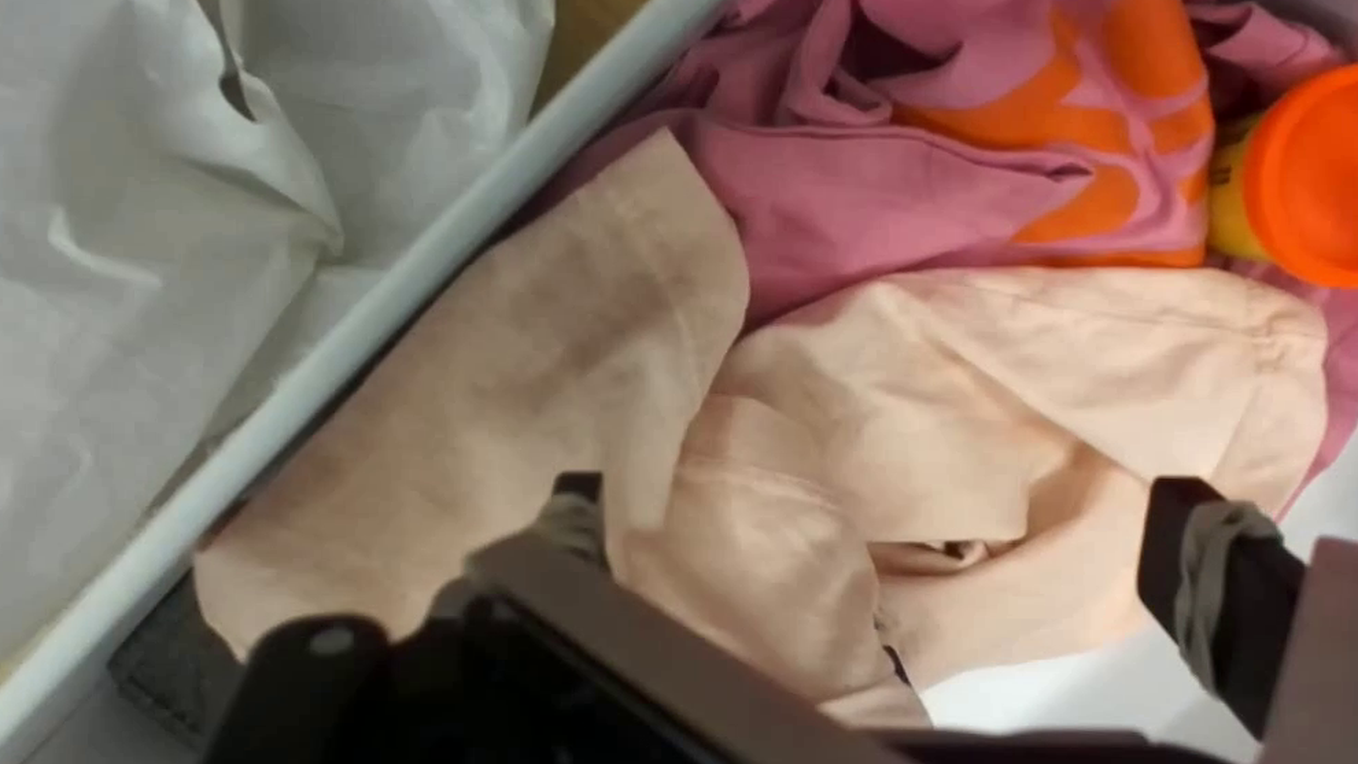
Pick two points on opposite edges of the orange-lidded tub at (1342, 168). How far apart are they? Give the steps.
True span ~ 5.0 cm
Edges: (1338, 287), (1346, 65)
Apparent span = sqrt((1346 - 1338)**2 + (287 - 65)**2) = 222 px
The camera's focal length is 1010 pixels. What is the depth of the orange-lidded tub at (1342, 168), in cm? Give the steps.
Depth = focal length * true span / apparent span = 1010 * 5.0 / 222 = 22.7 cm
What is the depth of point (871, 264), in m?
0.25
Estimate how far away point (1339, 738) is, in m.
0.09
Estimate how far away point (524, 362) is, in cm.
21.3
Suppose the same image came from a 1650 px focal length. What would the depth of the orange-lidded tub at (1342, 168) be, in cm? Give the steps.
Depth = focal length * true span / apparent span = 1650 * 5.0 / 222 = 37.2 cm
